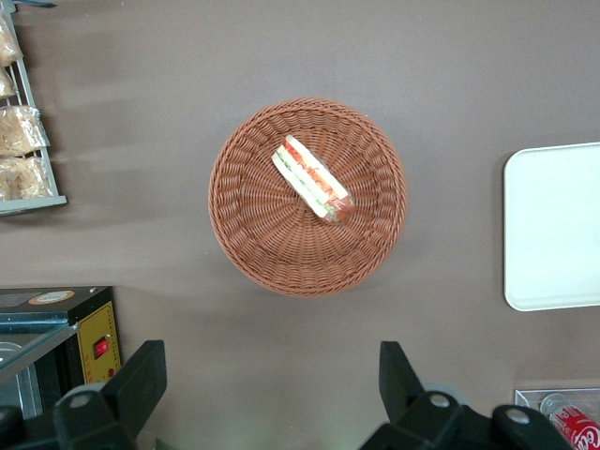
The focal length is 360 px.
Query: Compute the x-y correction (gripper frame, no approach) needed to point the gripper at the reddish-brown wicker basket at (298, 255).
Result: right by 0.008 m, down by 0.060 m
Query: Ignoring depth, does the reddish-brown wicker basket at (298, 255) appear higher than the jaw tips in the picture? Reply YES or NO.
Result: YES
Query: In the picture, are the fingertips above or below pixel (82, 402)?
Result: above
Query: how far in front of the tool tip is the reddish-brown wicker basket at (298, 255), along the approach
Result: 0.425 m
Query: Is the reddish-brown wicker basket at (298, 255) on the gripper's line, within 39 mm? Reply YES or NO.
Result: NO
